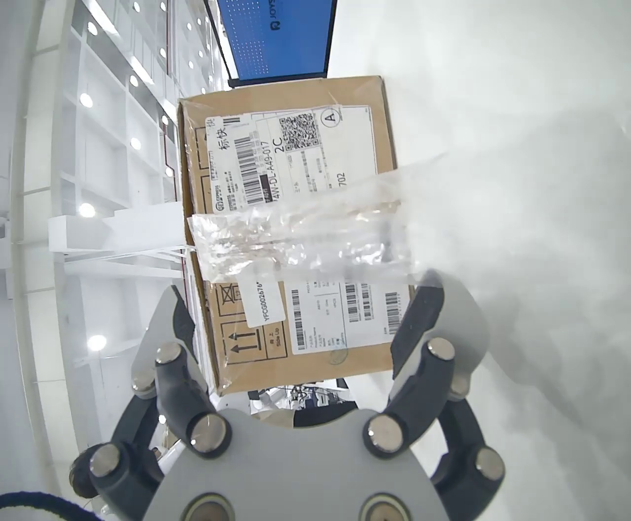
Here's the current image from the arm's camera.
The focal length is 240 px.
Query: Depth estimate for the spot at pixel (304, 185), please. (in millimeters) Format: JSON
Result: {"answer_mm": 180}
Query: What's the distance from my viewpoint to the spot at pixel (249, 460)? (in millimeters) Format: JSON
Result: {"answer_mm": 54}
Query: From the spot at pixel (538, 43), how far is the spot at pixel (240, 282)? (in millimeters) Format: JSON
Result: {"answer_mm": 187}
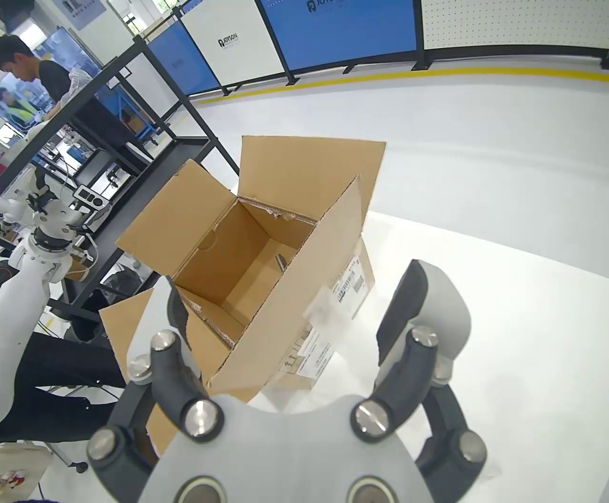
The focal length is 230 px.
Query: Depth estimate for the spot at pixel (486, 141), please. (in millimeters) Format: JSON
Result: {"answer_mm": 1175}
Query: What's the distance from my viewpoint to the spot at pixel (495, 382)? (in millimeters) Format: JSON
Result: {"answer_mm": 299}
Query: From the spot at pixel (382, 269), how far is the spot at pixel (486, 141)? (in millimeters) Format: JSON
Result: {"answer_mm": 1303}
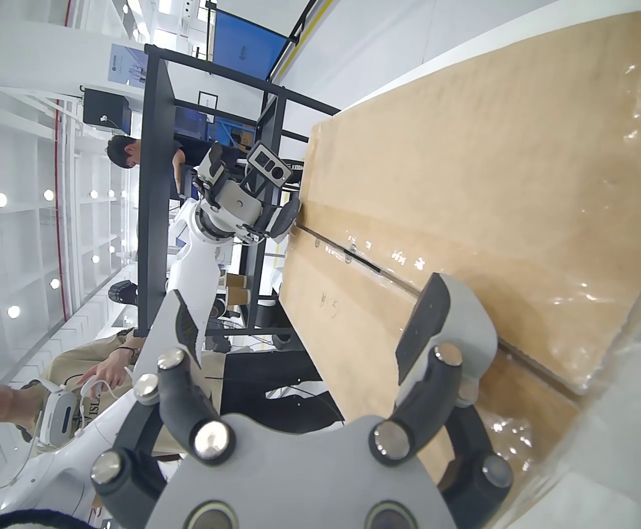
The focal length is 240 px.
Query: Depth estimate for the spot at pixel (141, 188), please. (in millimeters) Format: JSON
Result: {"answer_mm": 642}
Query: What's the distance from my viewpoint to the spot at pixel (196, 97)? (in millimeters) Format: JSON
Result: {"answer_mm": 3055}
Query: From the spot at pixel (486, 87), how far is the spot at pixel (151, 91)? (in millimeters) Format: JSON
Result: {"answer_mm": 783}
